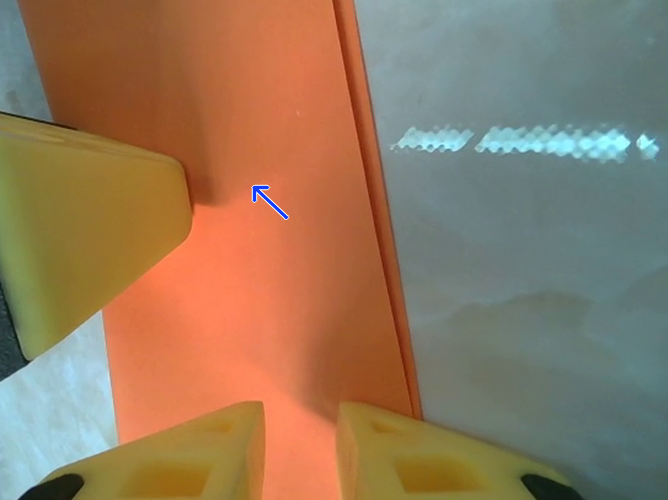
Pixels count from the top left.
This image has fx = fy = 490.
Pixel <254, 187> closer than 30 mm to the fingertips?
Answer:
no
